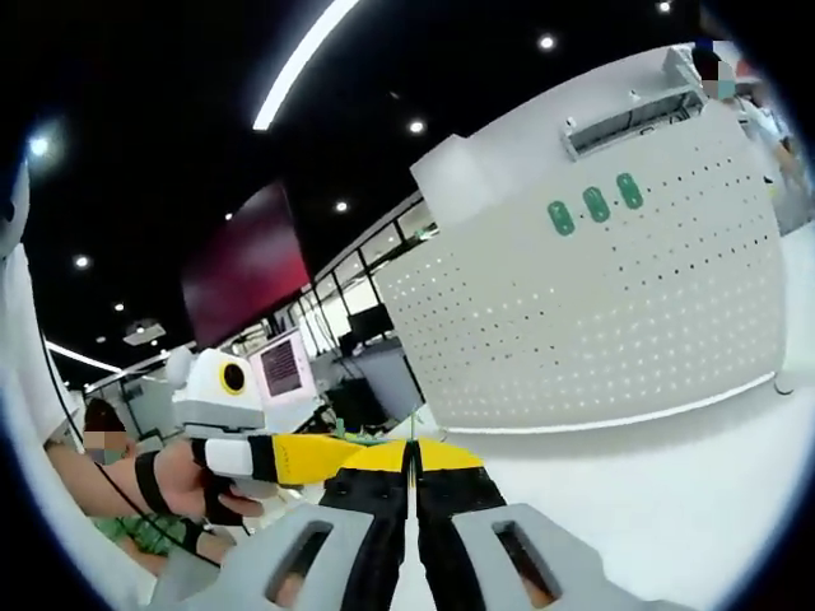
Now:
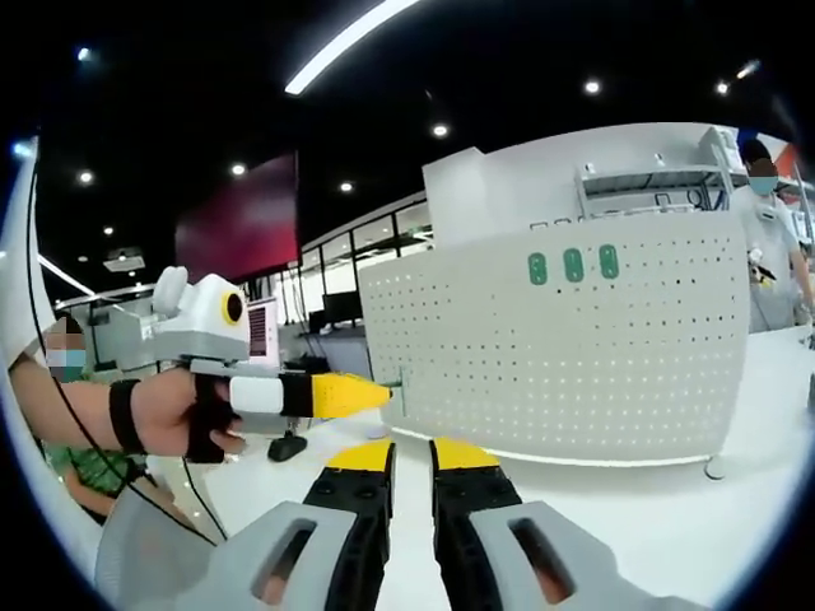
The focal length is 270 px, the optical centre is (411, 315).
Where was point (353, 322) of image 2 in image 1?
[384, 336]
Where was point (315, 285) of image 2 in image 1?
[337, 310]
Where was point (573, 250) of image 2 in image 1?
[591, 188]
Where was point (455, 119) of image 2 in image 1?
[426, 112]
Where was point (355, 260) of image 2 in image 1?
[370, 275]
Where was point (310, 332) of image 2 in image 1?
[343, 356]
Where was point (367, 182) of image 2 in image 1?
[360, 197]
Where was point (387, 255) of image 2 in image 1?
[400, 258]
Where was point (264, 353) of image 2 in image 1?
[299, 385]
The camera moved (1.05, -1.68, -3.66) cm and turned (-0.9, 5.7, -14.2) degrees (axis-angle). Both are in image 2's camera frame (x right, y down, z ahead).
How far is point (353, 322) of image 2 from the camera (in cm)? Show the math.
Match in image 1: (384, 336)
Lens distortion: small
Corrected for the turn = (384, 336) rotated by (0.9, -5.7, 14.2) degrees = (353, 321)
Parallax in y = 321 − 322 = -1 px, too small to triangulate
Depth by eye ≈ 302.2 cm
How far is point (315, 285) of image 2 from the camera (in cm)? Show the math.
Match in image 1: (337, 310)
Lens distortion: small
Corrected for the turn = (337, 310) rotated by (0.9, -5.7, 14.2) degrees = (312, 284)
Parallax in x = 312 − 315 = -3 px, too small to triangulate
Depth by eye ≈ 559.8 cm
